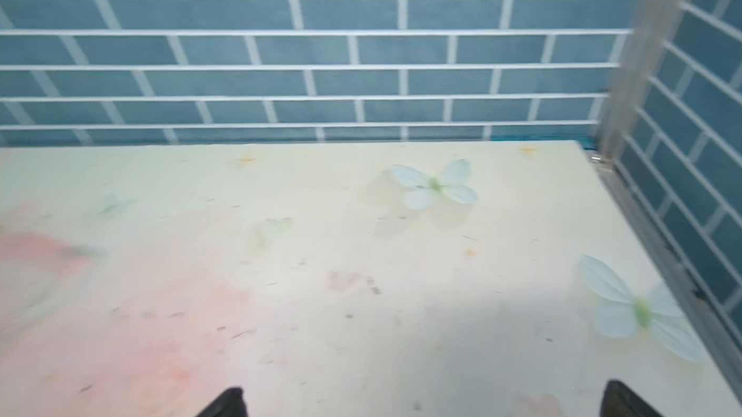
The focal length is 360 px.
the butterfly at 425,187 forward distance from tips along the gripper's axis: 33.1 centimetres
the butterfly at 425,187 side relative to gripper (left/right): right
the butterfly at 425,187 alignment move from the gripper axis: right: 1.6 centimetres; down: 10.0 centimetres
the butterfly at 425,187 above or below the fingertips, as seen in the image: above
